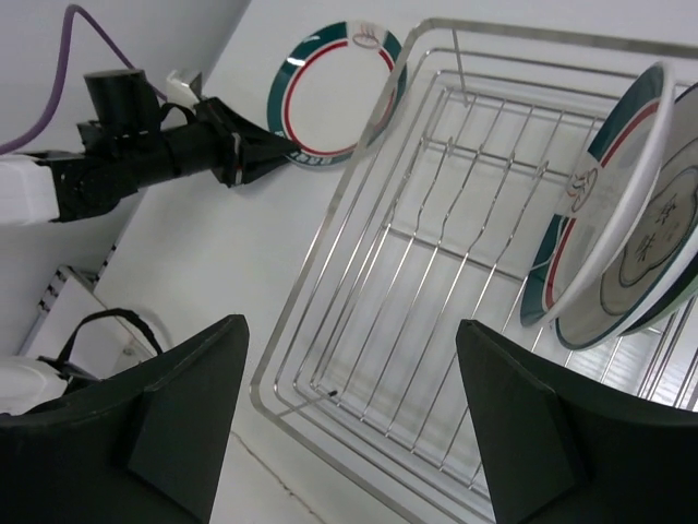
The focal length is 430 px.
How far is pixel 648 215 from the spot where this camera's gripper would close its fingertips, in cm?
27.1

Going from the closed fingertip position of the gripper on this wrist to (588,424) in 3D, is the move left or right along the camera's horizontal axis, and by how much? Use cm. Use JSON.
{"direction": "right", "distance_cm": 3.9}

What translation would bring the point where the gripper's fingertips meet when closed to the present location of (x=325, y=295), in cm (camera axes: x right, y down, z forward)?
(-3.4, 1.2, 36.1)

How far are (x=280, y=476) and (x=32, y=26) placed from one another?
2.185ft

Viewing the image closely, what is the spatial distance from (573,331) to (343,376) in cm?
25.1

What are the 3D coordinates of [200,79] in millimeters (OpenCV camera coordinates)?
(-198, -237, 538)

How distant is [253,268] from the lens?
56.3cm

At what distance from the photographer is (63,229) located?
0.724 m

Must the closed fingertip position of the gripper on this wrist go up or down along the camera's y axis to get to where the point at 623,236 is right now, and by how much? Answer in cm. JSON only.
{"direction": "up", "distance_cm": 3.8}

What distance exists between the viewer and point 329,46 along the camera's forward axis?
57.7cm

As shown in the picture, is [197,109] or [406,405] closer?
[406,405]

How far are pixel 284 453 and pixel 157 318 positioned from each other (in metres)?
0.279

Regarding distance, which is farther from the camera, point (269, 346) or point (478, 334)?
point (269, 346)

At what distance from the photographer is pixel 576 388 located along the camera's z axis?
0.085m

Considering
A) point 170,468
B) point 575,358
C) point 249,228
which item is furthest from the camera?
point 249,228

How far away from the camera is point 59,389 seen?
437 millimetres

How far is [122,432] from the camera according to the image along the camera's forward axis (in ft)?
0.233

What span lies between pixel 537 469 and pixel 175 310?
0.599 m

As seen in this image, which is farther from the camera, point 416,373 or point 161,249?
point 161,249

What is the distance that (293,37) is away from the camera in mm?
616

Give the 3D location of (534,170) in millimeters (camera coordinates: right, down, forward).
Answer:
(183, -99, 438)

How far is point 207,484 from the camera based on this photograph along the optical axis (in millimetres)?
112

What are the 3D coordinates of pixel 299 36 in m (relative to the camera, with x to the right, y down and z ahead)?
(-0.083, -0.331, 0.613)

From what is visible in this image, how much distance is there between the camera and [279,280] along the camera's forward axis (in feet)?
1.773

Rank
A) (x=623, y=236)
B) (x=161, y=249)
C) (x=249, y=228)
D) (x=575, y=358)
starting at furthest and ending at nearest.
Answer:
(x=161, y=249) > (x=249, y=228) > (x=575, y=358) > (x=623, y=236)

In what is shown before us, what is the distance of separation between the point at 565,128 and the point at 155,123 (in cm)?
42.7

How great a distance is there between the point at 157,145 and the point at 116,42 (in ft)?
1.074
